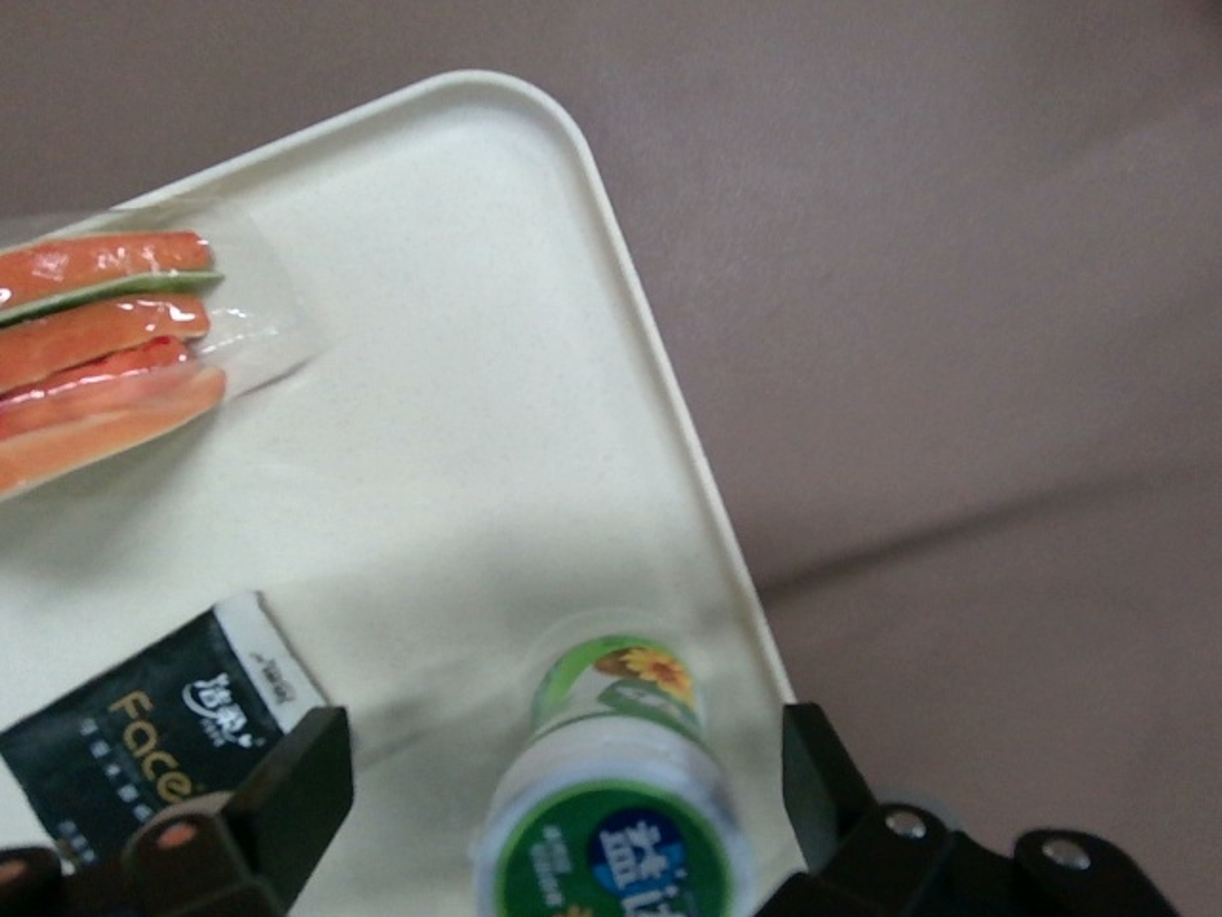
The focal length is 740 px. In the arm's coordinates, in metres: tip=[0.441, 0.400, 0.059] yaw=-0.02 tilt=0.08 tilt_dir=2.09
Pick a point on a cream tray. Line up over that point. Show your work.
Cream tray: pixel (478, 381)
Where the gripper would land: (573, 712)
Gap right in the image ≈ -0.032 m
Gap up in the image ≈ 0.073 m
Image right, in the arm's axes = (cos(yaw), sin(yaw)) = (cos(-0.02), sin(-0.02)) = (1.000, -0.020)
Image up, in the arm's axes = (-sin(yaw), cos(yaw)) = (0.020, 1.000)
Move = gap right · image right + gap up · image up = -0.032 · (1.000, -0.020) + 0.073 · (0.020, 1.000) = (-0.031, 0.074) m
New position = tip + move = (0.441, 0.400) + (-0.031, 0.074) = (0.410, 0.474) m
Distance to move = √((-0.031)² + 0.074²) = 0.080 m
Already lined up (within 0.02 m)? 0.080 ≥ 0.02, so no
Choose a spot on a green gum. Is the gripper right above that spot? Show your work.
Green gum: pixel (621, 805)
Where the gripper would land: (573, 712)
Gap right in the image ≈ 0.011 m
Gap up in the image ≈ -0.010 m
Image right, in the arm's axes = (cos(yaw), sin(yaw)) = (cos(-0.02), sin(-0.02)) = (1.000, -0.020)
Image up, in the arm's axes = (-sin(yaw), cos(yaw)) = (0.020, 1.000)
Move = gap right · image right + gap up · image up = 0.011 · (1.000, -0.020) + (-0.010) · (0.020, 1.000) = (0.011, -0.010) m
New position = tip + move = (0.441, 0.400) + (0.011, -0.010) = (0.452, 0.390) m
Distance to move = √(0.011² + (-0.010)²) = 0.015 m
Lined up (within 0.02 m)? 0.015 < 0.02, so yes
